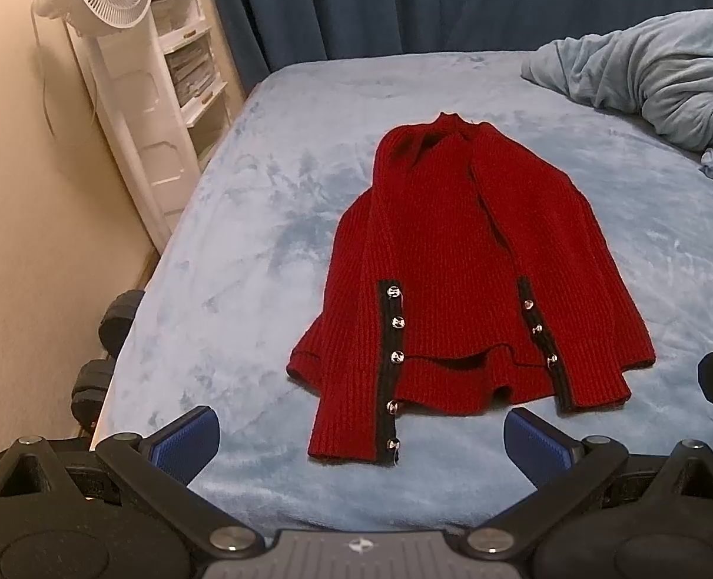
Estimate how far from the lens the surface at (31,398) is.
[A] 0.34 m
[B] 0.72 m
B
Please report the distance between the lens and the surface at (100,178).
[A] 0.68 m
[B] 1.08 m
B
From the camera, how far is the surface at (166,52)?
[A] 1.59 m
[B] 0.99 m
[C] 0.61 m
B
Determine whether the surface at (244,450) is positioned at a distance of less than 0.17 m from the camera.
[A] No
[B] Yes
A
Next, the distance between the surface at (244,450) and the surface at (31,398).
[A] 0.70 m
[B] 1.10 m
A
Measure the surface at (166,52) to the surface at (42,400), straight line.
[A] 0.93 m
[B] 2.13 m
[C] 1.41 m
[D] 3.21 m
A
